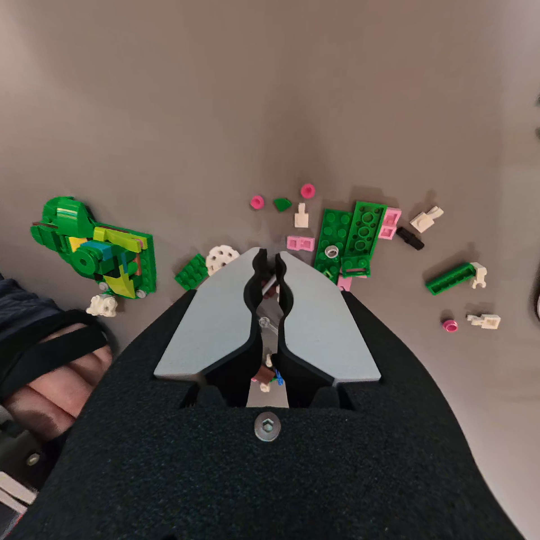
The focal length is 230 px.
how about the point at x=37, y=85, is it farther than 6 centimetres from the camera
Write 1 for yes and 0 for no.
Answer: 1
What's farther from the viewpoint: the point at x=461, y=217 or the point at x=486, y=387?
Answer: the point at x=486, y=387
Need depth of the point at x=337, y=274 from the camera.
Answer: approximately 14.6 centimetres
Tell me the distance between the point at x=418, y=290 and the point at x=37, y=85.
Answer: approximately 26.6 centimetres
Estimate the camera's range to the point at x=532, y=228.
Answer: approximately 11.4 centimetres
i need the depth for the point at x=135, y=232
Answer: approximately 16.7 centimetres
